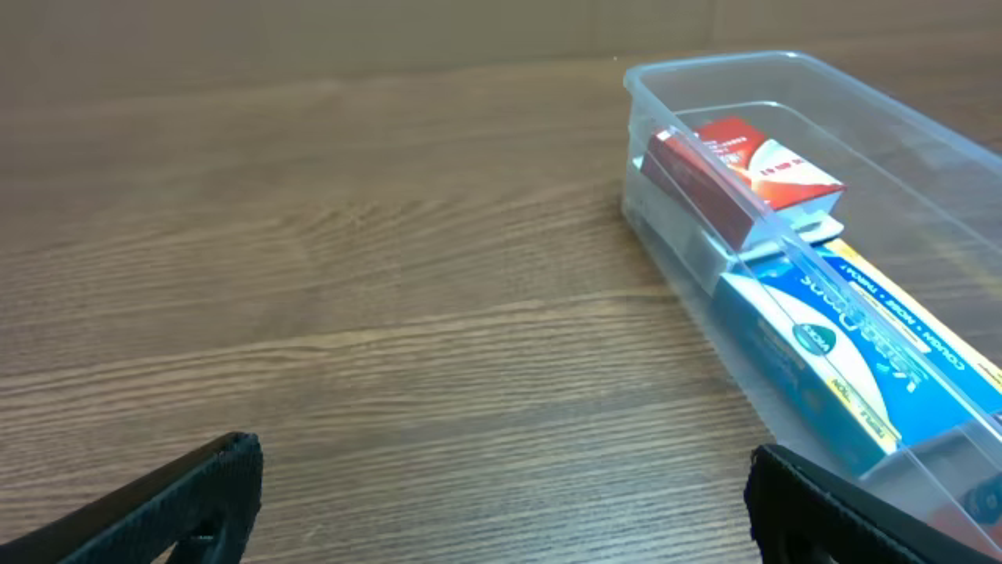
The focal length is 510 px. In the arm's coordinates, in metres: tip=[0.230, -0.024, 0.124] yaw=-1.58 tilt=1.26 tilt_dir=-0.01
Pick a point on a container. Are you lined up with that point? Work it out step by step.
Container: at (916, 212)
Going straight down, the gripper lands: below the image
Error right in the image ≈ 0.231 m
Error up in the image ≈ 0.186 m
Image right, in the arm's axes = (cos(yaw), sin(yaw)) = (cos(-1.58), sin(-1.58)) = (-0.009, -1.000)
Image up, in the arm's axes = (-sin(yaw), cos(yaw)) = (1.000, -0.009)
Move = error right × image right + error up × image up = 0.231 × (-0.009, -1.000) + 0.186 × (1.000, -0.009) = (0.184, -0.233) m
Target = tip + move = (0.230, -0.024) + (0.184, -0.233) = (0.414, -0.257) m
Length of the move = √(0.184² + (-0.233)²) = 0.297 m
Lined up (within 0.02 m)? 0.297 ≥ 0.02, so no
